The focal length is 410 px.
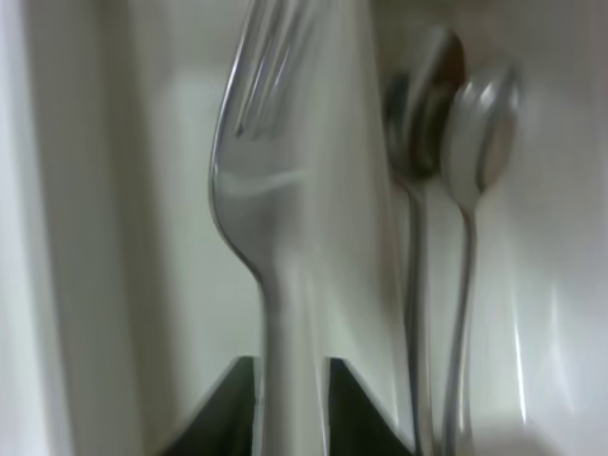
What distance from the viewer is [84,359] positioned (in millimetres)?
150

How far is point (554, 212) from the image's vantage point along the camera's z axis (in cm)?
18.1

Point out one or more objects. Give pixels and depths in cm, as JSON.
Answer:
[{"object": "spoons", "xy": [455, 139], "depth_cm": 18.0}, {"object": "metal fork", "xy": [278, 228], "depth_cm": 16.7}]

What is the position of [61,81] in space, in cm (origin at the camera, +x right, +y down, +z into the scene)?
(-9.1, -5.5, 14.9)

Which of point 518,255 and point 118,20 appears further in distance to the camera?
point 518,255

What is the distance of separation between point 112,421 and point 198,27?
0.520 feet

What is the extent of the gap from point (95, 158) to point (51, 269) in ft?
0.145

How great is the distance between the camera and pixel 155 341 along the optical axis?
0.158 m

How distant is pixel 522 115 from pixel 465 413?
0.141 m

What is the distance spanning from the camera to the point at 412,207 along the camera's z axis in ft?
0.616

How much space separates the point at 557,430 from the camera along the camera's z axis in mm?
185

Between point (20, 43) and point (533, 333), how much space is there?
243 millimetres

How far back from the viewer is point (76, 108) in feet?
0.493

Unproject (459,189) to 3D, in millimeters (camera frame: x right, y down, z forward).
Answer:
(70, -17, 189)

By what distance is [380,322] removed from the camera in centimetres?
17.8

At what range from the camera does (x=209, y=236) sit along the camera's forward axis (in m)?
0.165

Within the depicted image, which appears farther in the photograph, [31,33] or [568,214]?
[568,214]

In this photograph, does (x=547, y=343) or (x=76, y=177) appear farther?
(x=547, y=343)
